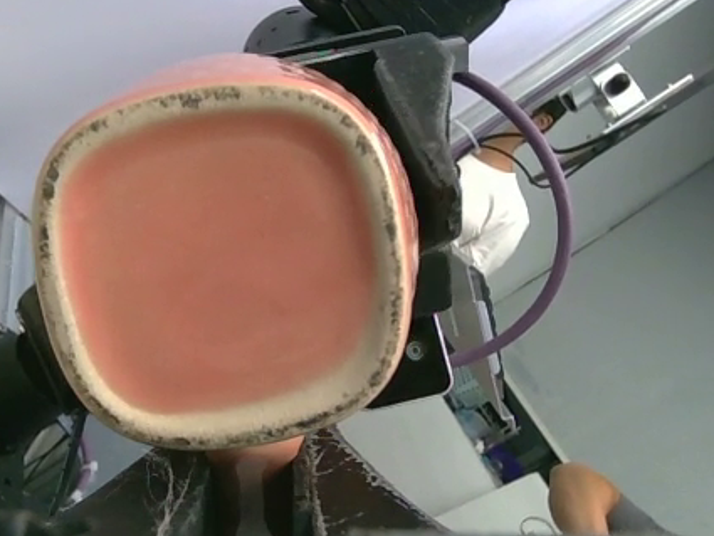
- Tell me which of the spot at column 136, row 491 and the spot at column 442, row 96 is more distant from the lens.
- the spot at column 442, row 96
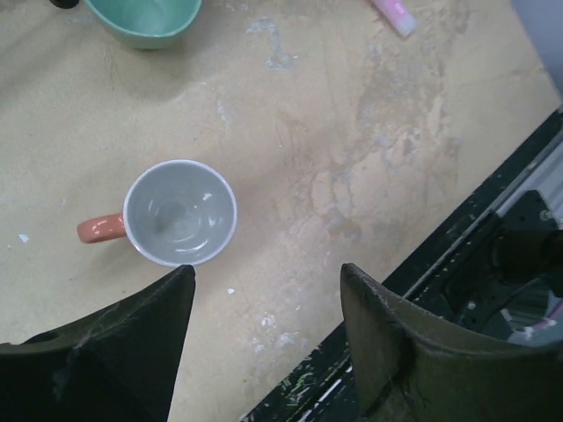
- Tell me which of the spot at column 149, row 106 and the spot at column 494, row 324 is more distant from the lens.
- the spot at column 494, row 324
